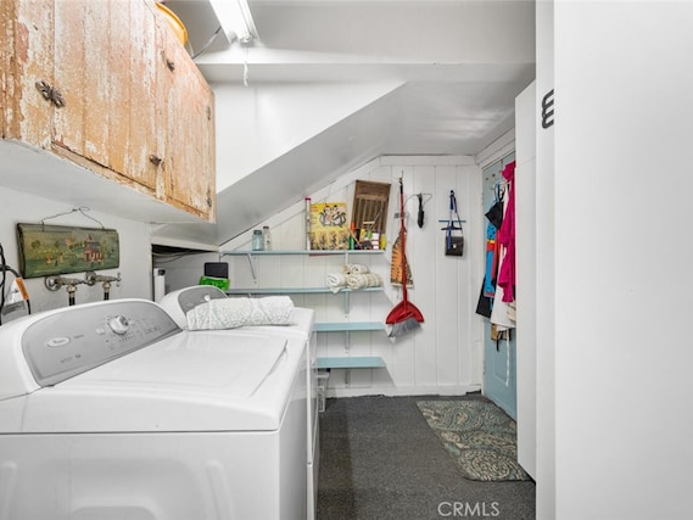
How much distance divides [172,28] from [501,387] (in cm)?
323

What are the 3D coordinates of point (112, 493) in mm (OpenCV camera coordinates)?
(-426, 425, 570)

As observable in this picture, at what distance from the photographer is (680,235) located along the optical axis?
0.58 m

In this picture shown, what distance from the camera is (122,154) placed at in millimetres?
893

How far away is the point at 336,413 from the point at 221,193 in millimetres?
1976

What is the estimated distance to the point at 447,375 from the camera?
3131 millimetres

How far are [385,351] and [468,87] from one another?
89.8 inches

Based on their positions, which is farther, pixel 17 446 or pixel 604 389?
pixel 604 389

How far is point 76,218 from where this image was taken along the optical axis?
1.18 metres

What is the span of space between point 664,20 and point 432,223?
2526 mm

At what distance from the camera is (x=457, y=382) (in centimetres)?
313

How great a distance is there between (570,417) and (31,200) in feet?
5.49

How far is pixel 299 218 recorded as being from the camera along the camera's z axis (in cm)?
301

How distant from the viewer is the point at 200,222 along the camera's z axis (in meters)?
1.76

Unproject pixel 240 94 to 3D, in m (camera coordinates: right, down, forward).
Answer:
(-0.59, -0.91, 1.74)

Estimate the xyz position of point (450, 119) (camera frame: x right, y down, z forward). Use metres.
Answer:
(0.76, -1.03, 2.37)

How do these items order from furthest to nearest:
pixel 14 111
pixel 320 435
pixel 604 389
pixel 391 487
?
pixel 320 435
pixel 391 487
pixel 604 389
pixel 14 111

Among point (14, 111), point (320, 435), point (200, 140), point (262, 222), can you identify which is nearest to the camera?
point (14, 111)

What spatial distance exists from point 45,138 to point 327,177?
90.1 inches

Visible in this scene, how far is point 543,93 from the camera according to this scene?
1.37m

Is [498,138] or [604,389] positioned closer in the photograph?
[604,389]

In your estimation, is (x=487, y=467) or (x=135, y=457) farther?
(x=487, y=467)

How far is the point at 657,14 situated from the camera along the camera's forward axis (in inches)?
24.8
